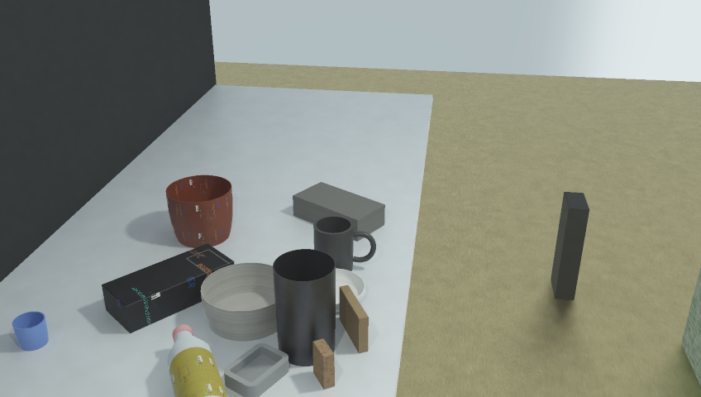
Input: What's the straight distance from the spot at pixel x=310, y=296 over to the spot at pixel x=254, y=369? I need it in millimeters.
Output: About 144 mm.
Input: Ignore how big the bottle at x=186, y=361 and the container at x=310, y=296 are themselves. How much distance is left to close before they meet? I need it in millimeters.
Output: About 100 mm.
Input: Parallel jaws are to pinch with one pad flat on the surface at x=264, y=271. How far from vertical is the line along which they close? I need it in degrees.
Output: About 88°.
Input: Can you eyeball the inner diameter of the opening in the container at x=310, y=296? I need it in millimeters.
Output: About 88 mm.
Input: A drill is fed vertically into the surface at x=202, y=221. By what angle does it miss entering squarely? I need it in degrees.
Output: About 87°.
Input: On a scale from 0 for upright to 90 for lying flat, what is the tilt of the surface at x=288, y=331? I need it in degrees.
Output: About 1°.
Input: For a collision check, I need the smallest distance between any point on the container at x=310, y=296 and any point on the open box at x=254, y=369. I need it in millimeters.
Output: About 7 mm.
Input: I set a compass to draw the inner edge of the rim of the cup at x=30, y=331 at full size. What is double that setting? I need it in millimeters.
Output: About 43 mm.
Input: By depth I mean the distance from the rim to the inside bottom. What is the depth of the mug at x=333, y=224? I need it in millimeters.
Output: About 84 mm.
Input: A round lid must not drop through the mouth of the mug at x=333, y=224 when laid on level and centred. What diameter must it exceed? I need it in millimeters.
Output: About 62 mm.
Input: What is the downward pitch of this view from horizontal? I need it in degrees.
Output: About 26°.
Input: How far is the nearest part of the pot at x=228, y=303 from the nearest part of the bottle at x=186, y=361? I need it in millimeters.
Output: About 38 mm.
